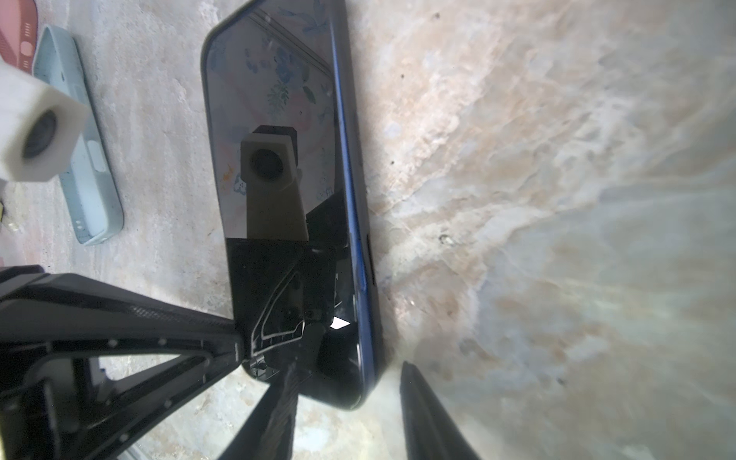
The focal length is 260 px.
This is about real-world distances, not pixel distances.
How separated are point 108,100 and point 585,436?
0.997 ft

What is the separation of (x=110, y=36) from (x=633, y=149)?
27.5cm

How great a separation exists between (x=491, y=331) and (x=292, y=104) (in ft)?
0.347

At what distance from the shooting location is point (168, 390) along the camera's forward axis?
0.334ft

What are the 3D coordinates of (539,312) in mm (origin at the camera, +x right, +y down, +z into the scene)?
(52, 23, 83)

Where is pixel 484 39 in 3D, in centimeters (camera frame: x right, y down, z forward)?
(3.4, -5.2, 7.9)

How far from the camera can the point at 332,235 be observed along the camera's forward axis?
0.101 metres

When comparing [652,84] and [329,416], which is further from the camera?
[329,416]

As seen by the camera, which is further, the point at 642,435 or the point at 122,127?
the point at 122,127

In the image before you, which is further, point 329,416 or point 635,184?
point 329,416

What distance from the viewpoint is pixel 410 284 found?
0.322 ft

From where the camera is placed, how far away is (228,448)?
0.190ft

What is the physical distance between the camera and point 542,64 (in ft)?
0.244

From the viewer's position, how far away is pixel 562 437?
8.5 cm

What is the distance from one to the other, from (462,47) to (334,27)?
0.144ft

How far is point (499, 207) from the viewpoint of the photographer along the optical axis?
0.273 feet

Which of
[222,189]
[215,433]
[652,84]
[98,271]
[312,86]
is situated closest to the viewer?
[652,84]

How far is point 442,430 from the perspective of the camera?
0.065 meters

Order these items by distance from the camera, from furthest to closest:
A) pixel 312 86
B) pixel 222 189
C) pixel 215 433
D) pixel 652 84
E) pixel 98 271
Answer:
pixel 98 271 > pixel 215 433 > pixel 222 189 > pixel 312 86 > pixel 652 84

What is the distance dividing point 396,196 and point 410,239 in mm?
16

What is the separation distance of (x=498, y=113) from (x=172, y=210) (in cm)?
18.1

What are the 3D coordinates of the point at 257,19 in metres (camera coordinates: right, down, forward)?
(-0.045, -0.079, 0.102)

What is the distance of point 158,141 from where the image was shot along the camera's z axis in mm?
154
